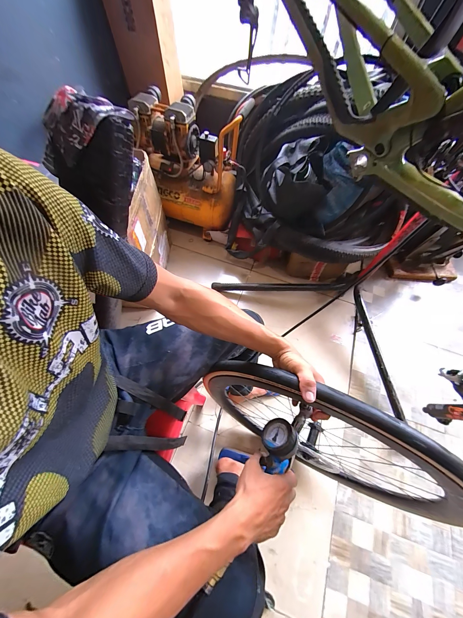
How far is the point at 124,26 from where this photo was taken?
0.967 m

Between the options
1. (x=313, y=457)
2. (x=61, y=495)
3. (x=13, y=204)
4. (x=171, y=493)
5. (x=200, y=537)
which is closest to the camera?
(x=13, y=204)

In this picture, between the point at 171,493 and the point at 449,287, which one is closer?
the point at 171,493

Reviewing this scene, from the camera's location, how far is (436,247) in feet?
4.195

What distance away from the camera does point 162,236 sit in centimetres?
120.8

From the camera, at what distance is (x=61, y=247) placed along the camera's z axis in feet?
0.756

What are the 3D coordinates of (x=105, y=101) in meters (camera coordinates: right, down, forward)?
(-0.302, -0.498, 0.575)

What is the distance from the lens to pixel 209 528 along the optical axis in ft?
1.110

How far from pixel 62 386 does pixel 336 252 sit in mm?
1033

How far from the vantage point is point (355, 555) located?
2.577 feet

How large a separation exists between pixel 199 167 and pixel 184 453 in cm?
121.8

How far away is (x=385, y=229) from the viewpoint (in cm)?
109.4

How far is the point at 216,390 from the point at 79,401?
1.414 feet

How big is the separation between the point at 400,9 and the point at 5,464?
0.952 meters

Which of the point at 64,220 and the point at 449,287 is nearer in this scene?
the point at 64,220

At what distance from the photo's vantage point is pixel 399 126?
49.4cm

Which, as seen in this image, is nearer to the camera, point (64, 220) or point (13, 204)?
point (13, 204)

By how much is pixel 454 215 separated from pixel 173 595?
77.4 cm

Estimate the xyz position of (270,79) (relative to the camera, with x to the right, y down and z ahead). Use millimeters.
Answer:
(179, -1049, 1098)

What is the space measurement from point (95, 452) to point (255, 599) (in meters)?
0.345

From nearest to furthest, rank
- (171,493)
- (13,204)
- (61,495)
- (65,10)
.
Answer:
(13,204) < (61,495) < (171,493) < (65,10)

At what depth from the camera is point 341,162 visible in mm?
1007

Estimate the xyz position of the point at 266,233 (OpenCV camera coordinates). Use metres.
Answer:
(0.161, -0.343, 1.090)
